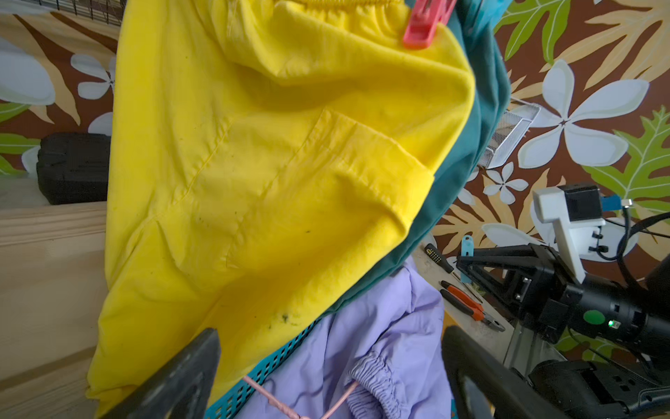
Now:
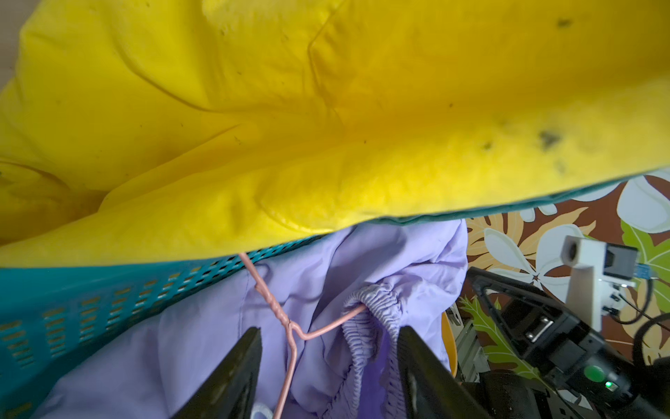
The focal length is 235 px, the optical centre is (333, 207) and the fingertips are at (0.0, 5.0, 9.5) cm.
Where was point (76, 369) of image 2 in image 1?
out of view
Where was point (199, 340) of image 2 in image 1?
out of view
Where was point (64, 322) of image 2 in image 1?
out of view
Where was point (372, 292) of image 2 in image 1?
[360, 367]
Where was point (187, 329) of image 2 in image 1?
out of view
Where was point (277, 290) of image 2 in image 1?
[284, 396]
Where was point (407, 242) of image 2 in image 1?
[378, 308]
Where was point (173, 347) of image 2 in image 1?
out of view
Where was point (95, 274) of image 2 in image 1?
out of view
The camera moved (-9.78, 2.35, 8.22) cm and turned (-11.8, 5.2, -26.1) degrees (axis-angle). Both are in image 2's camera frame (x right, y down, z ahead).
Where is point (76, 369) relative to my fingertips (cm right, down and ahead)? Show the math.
Same point in image 1: out of view, so can't triangulate
Estimated depth: about 13.3 cm
Right of the camera: about -14.6 cm
Down from the camera: about 8.6 cm
Offset = (right, down, depth) - fingertips = (-14.6, 8.6, 13.3) - (0.0, 5.0, 9.5) = (-14.6, 3.6, 3.8) cm
Would the fingertips close on that exact spot? no
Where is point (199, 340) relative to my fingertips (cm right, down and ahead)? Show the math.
Same point in image 1: out of view, so can't triangulate
Estimated depth: about 15.3 cm
Right of the camera: about -8.7 cm
Down from the camera: about 8.1 cm
Offset = (right, down, depth) - fingertips = (-8.7, 8.1, 15.3) - (0.0, 5.0, 9.5) = (-8.7, 3.1, 5.8) cm
Would the fingertips close on that exact spot? no
